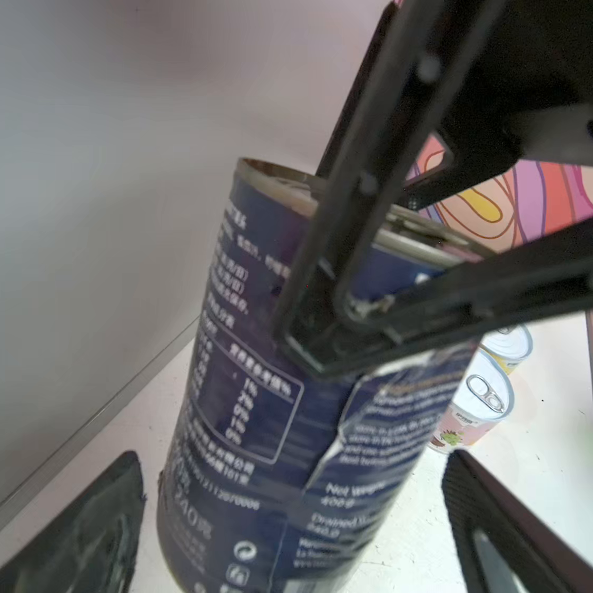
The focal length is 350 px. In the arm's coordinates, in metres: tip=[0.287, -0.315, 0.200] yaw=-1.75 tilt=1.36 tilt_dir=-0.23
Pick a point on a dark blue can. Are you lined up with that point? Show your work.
Dark blue can: at (234, 426)
Where the gripper would land if lowered vertically: (292, 475)
Error right in the picture ≈ -0.017 m
Error up in the picture ≈ 0.002 m
Picture right, in the arm's axes = (cos(yaw), sin(yaw)) = (cos(-1.75), sin(-1.75)) = (-0.178, -0.984)
Picture up, in the arm's axes = (-sin(yaw), cos(yaw)) = (0.984, -0.178)
Move = error right × picture right + error up × picture up = -0.017 × (-0.178, -0.984) + 0.002 × (0.984, -0.178) = (0.005, 0.016) m
Target = tip + move = (0.287, -0.315) + (0.005, 0.016) = (0.292, -0.299) m
Length of the move = √(0.005² + 0.016²) = 0.017 m
Lined up (within 0.02 m)? 0.017 < 0.02, so yes
